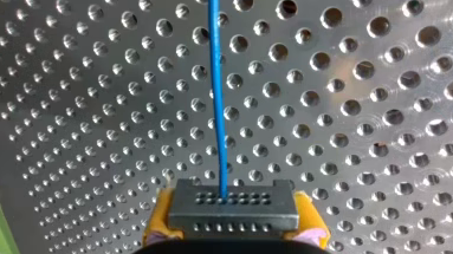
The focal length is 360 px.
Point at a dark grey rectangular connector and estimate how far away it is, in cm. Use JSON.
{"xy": [256, 214], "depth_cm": 11.1}
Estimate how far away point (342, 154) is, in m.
0.194
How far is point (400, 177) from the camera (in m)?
0.192
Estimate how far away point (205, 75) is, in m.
0.193
